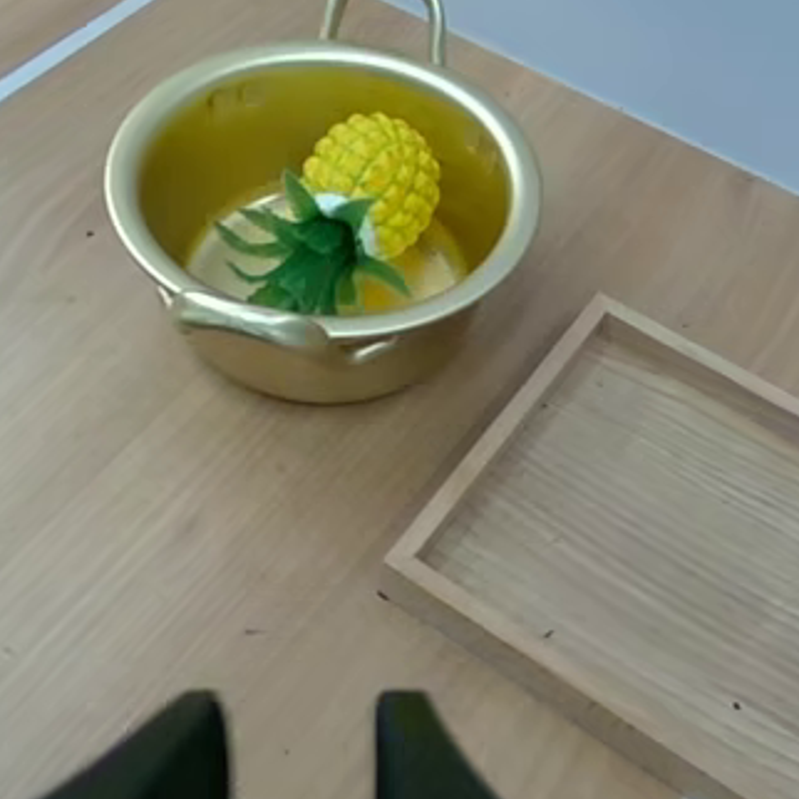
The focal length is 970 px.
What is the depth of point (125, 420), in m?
0.386
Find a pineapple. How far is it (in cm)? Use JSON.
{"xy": [363, 204], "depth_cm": 37.8}
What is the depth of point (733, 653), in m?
0.343
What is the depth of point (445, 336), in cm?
37.9
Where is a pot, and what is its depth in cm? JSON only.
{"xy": [209, 142], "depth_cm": 41.3}
